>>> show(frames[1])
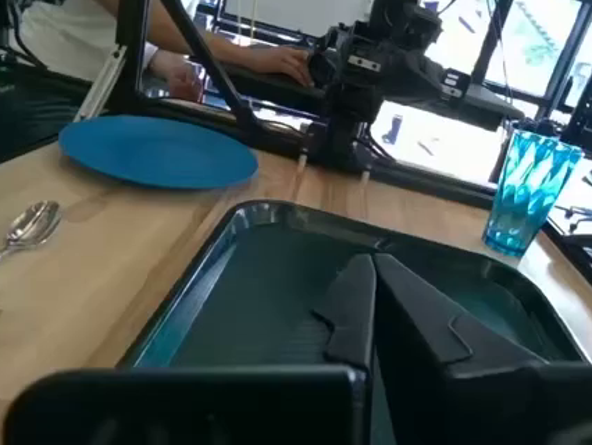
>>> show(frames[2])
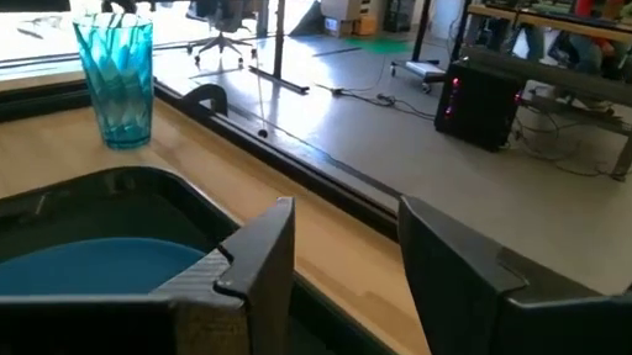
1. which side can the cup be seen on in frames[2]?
Left
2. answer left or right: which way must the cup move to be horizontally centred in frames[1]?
Left
